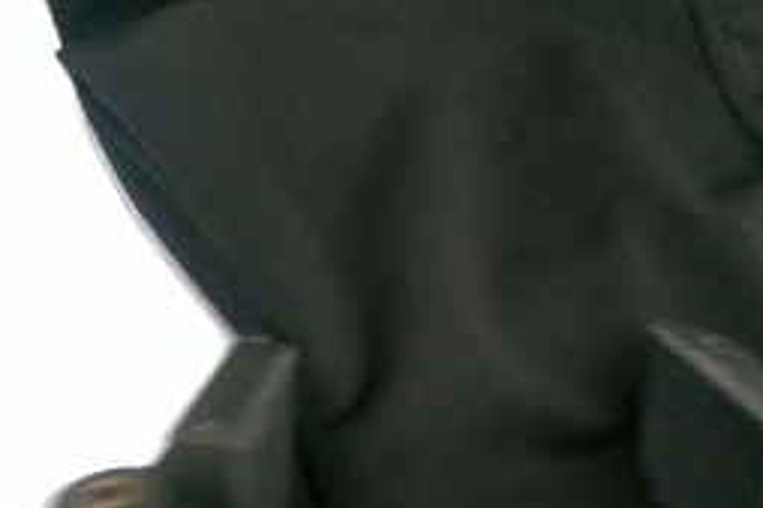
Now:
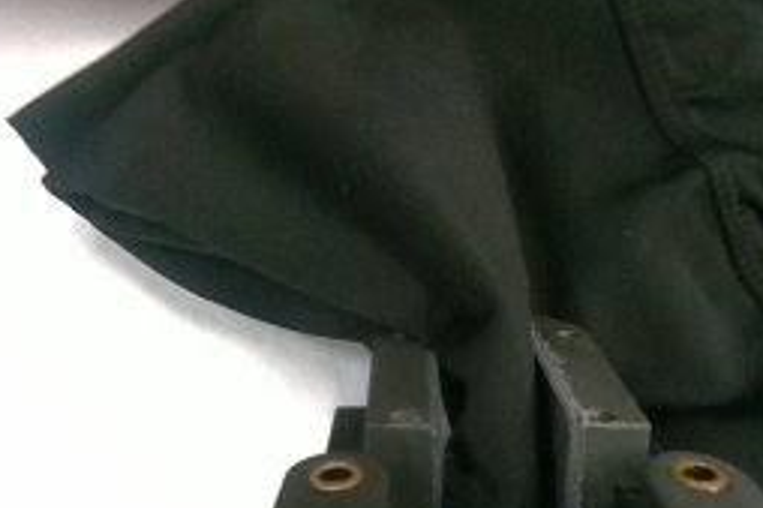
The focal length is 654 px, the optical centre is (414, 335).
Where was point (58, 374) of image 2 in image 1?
[105, 332]
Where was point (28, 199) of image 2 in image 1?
[73, 140]
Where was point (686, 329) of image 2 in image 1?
out of view
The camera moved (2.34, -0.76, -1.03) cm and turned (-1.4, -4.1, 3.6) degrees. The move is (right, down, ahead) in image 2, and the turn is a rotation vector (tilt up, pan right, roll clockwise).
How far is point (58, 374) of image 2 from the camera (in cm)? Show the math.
In image 1: (105, 332)
Lens distortion: small
Corrected for the turn = (105, 332) rotated by (1.4, 4.1, -3.6) degrees = (160, 334)
Disparity in x = 160 − 58 = 102 px
Pixels from centre = 160 − 414 = -254 px
Depth = (focal length × move right − pixels from centre × move ahead) / disparity = (654 × 2.34 − (-254) × (-1.03)) / 102 = (1530.36 − 261.62) / 102 = 1268.74 / 102 = 12.4 cm
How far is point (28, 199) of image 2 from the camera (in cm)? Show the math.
In image 1: (73, 140)
Lens distortion: small
Corrected for the turn = (73, 140) rotated by (1.4, 4.1, -3.6) degrees = (117, 149)
Disparity in x = 117 − 28 = 89 px
Pixels from centre = 117 − 414 = -297 px
Depth = (focal length × move right − pixels from centre × move ahead) / disparity = (654 × 2.34 − (-297) × (-1.03)) / 89 = (1530.36 − 305.91) / 89 = 1224.45 / 89 = 13.8 cm
